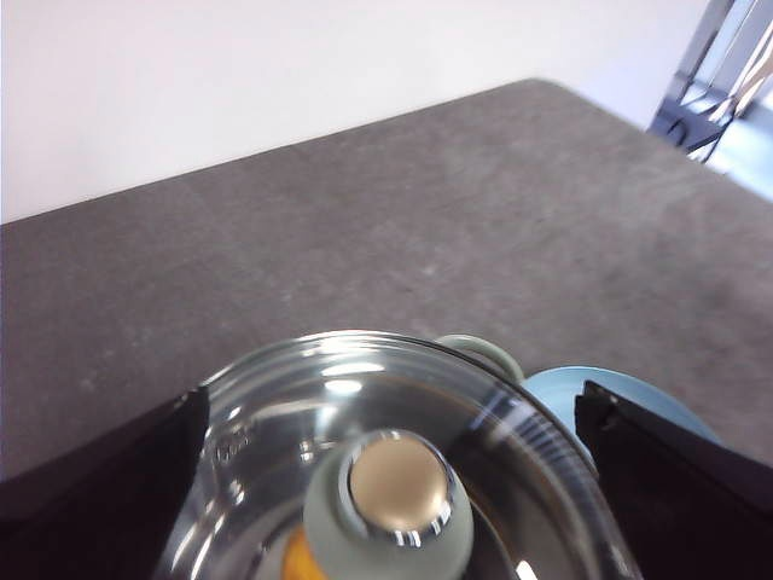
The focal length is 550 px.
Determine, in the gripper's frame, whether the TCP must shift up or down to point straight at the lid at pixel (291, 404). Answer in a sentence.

In the gripper's frame, pointing straight at the lid at pixel (291, 404) requires the gripper to move down.

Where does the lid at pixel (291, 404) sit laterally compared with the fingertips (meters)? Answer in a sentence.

I need to move sideways to line up with the lid at pixel (291, 404), and the move is 0.060 meters to the left.

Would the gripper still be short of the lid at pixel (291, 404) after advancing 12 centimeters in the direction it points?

yes

